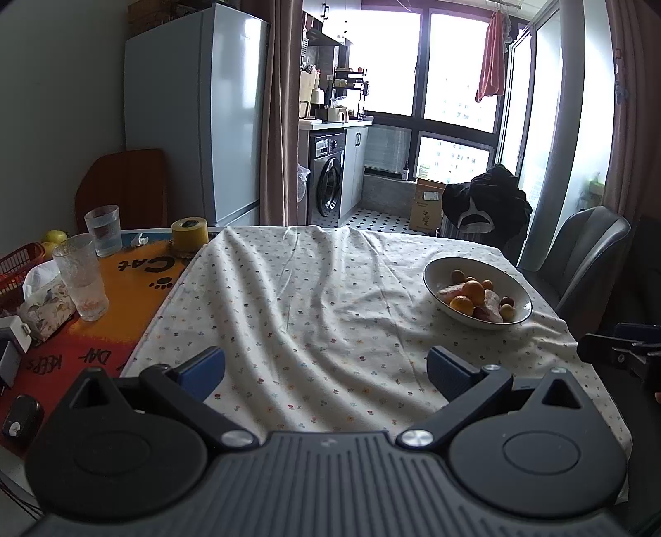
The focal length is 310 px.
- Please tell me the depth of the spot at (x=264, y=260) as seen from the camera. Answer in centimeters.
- 59 cm.
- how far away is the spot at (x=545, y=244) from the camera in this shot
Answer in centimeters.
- 124 cm.
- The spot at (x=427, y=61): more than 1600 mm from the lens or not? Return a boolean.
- True
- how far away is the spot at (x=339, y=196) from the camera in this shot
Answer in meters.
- 2.40 m.
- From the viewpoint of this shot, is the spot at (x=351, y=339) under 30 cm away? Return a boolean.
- False
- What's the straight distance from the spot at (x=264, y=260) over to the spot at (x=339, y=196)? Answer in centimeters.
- 192 cm.
